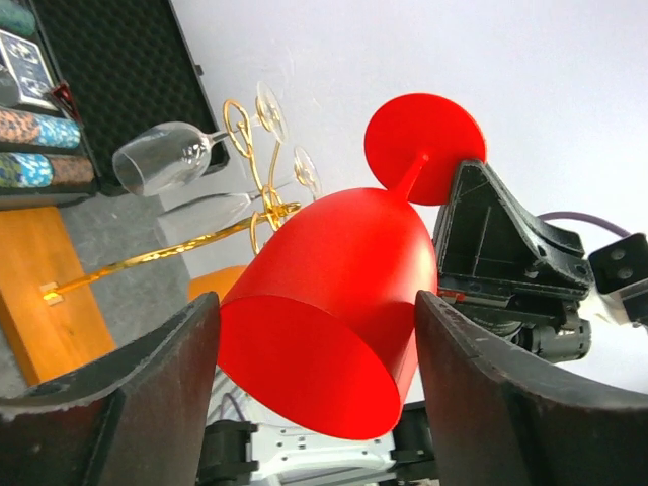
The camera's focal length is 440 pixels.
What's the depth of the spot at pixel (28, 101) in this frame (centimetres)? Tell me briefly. Roughly 52.9 cm from the viewpoint.
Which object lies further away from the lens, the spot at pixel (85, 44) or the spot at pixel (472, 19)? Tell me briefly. The spot at pixel (472, 19) is more distant.
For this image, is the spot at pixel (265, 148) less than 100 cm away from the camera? yes
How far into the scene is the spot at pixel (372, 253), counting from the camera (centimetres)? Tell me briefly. It's 15.1 cm away.
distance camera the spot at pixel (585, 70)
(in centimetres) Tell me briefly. The camera is 71.9 cm from the spot at pixel (585, 70).
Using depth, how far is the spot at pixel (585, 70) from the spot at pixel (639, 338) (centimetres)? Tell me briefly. It comes to 47.3 cm.
